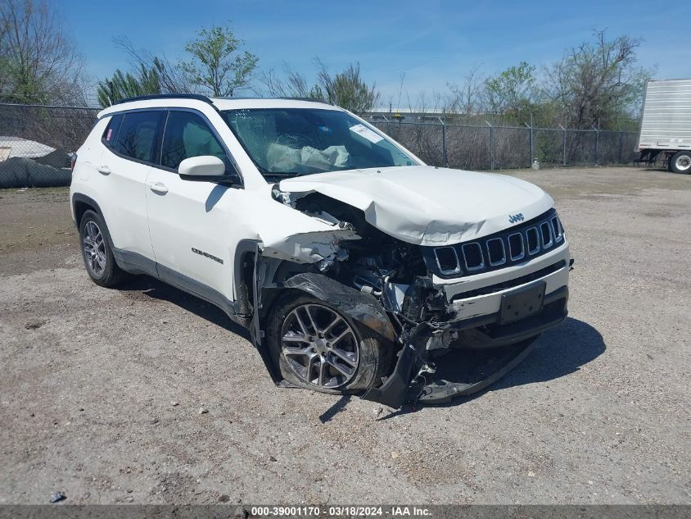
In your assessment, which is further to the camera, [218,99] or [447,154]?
[447,154]

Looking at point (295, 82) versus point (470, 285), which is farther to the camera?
point (295, 82)

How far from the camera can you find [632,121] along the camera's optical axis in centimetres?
3586

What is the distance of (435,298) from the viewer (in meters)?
3.50

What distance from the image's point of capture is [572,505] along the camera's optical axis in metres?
2.89

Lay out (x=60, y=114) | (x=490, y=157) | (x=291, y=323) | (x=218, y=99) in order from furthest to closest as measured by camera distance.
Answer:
(x=490, y=157)
(x=60, y=114)
(x=218, y=99)
(x=291, y=323)

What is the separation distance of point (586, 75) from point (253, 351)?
1370 inches

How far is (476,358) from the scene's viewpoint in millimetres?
4407

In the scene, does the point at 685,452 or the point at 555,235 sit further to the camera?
the point at 555,235

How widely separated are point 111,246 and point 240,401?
2680mm

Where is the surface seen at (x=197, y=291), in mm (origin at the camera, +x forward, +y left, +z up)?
(4718, 1183, -256)

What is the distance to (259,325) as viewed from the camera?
401 cm

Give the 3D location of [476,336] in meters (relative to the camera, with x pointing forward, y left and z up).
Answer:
(3.70, -0.82, -0.48)

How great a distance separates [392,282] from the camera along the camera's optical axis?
3.64 meters

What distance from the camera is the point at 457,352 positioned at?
457 centimetres

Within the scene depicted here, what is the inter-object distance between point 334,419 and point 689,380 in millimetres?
2621

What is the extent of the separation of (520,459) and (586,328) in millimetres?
2416

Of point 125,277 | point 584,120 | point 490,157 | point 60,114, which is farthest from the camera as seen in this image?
point 584,120

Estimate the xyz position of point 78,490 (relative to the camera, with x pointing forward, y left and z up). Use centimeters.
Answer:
(296, 134, -116)

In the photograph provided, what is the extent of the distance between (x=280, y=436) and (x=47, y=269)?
499 cm

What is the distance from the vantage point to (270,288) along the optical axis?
3.92 m

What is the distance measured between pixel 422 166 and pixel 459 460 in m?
2.62

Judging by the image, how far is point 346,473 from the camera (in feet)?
10.3
